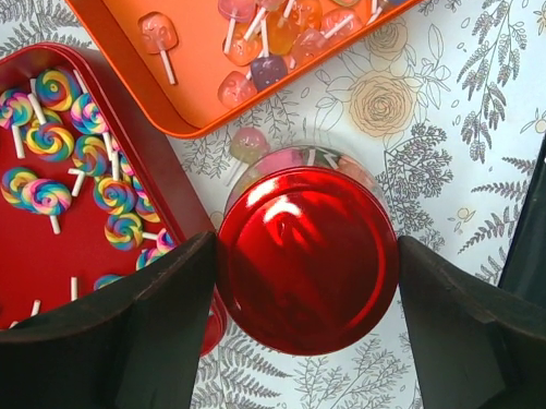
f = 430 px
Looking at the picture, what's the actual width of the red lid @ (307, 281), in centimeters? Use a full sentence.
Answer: To fit around the red lid @ (307, 281), the fingers should spread 5.9 cm.
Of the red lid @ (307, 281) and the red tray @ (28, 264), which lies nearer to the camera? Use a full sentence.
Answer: From the camera's viewpoint, the closer of the red lid @ (307, 281) and the red tray @ (28, 264) is the red lid.
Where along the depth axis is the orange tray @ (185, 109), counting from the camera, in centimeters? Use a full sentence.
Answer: The orange tray @ (185, 109) has a depth from the camera of 26.1 cm.
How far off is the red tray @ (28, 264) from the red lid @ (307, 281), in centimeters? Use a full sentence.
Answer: The distance of the red lid @ (307, 281) from the red tray @ (28, 264) is about 23.6 cm.
